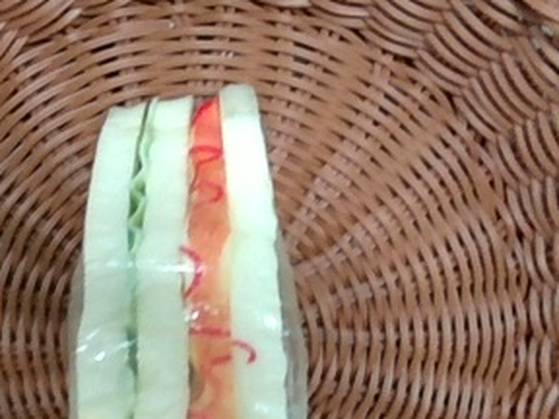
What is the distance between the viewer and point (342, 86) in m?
0.248

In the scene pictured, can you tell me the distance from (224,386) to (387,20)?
0.129m

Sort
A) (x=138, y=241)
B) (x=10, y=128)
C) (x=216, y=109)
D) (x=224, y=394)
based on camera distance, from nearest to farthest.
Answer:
1. (x=224, y=394)
2. (x=138, y=241)
3. (x=216, y=109)
4. (x=10, y=128)

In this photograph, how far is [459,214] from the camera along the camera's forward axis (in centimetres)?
25.5

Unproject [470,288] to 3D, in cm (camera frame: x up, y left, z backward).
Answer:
(-2.7, -6.4, -26.0)

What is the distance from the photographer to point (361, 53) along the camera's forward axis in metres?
0.250

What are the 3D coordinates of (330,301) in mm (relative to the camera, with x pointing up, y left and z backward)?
(-31, -17, -255)

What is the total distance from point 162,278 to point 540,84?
0.402 ft

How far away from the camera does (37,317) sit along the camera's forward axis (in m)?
0.245

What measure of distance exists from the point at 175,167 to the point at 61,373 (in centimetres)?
9.6

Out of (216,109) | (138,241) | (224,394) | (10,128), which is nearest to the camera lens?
(224,394)

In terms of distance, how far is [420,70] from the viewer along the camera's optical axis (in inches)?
9.90

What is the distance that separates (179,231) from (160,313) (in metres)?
0.023

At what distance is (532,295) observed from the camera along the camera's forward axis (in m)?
0.262

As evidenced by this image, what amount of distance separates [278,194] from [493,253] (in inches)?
2.95

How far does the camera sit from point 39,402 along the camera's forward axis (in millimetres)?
249

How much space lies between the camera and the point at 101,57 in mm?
240

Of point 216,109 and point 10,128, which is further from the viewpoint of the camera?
point 10,128

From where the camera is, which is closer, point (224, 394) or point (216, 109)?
point (224, 394)

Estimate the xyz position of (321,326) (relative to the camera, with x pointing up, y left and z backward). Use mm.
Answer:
(-40, -14, -257)

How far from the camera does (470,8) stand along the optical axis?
0.222 metres

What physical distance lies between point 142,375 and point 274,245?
1.85 inches
